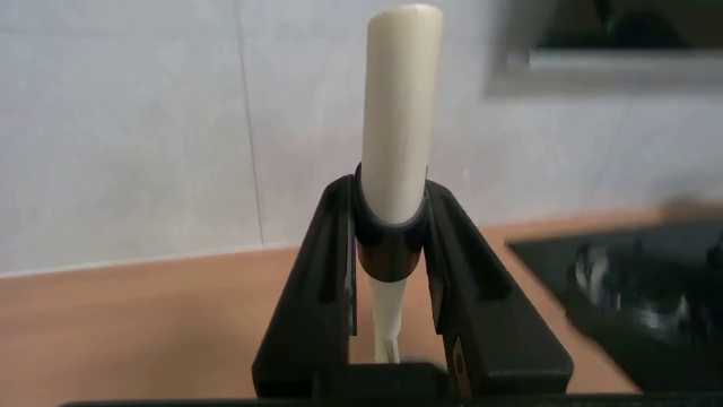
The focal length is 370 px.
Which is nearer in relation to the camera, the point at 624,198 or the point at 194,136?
the point at 194,136

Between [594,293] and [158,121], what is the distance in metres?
0.812

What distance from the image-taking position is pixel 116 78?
1.708 feet

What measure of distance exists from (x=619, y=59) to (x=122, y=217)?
883 mm

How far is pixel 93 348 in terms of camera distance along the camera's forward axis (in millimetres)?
491

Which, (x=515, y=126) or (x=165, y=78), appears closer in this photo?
(x=165, y=78)

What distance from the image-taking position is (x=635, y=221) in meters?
0.925

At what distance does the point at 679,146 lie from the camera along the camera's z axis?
88.4cm

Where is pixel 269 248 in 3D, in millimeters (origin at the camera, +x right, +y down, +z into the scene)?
(-187, 82, 741)

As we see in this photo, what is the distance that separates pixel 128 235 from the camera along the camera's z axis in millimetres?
667

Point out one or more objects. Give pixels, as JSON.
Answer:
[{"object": "handle", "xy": [402, 102]}]

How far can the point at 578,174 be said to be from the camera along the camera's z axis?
2.803ft

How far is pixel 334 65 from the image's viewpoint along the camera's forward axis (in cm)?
58.4

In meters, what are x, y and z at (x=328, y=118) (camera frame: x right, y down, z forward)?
(-0.058, -0.154, 0.630)

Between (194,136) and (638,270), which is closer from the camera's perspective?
(194,136)

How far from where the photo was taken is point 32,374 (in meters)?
0.456

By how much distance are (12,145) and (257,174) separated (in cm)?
35.6

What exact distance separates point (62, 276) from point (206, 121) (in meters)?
0.347
